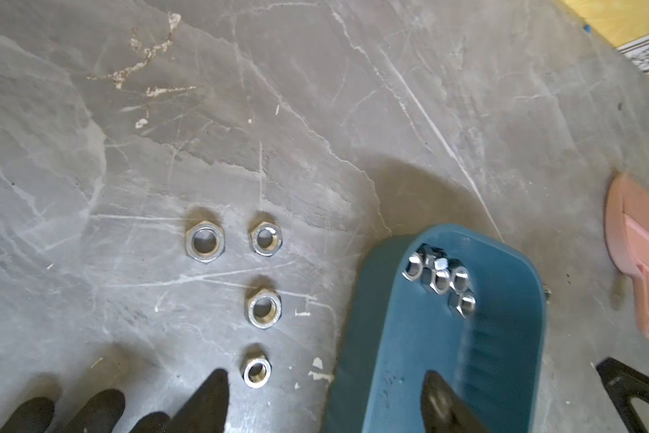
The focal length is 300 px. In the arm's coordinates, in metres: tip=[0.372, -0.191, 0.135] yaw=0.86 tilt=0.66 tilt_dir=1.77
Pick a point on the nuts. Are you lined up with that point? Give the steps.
Nuts: at (251, 310)
Spot straight below the gripper: (238, 298)
Offset right in the image ≈ 0.007 m
Offset up in the image ≈ -0.006 m
Image right, in the arm's axes = (cos(yaw), sin(yaw)) = (cos(0.86), sin(0.86)) = (0.652, 0.758)
Image up, in the arm's axes = (-sin(yaw), cos(yaw)) = (-0.758, 0.652)
Move = offset right · image right + offset up · image up = 0.007 · (0.652, 0.758) + (-0.006) · (-0.758, 0.652) = (0.009, 0.001) m
Goal = tip + move = (0.372, -0.191) + (0.009, 0.001) = (0.381, -0.190) m
Distance to move = √(0.009² + 0.001²) = 0.009 m
Lined up (within 0.02 m)? 0.009 < 0.02, so yes
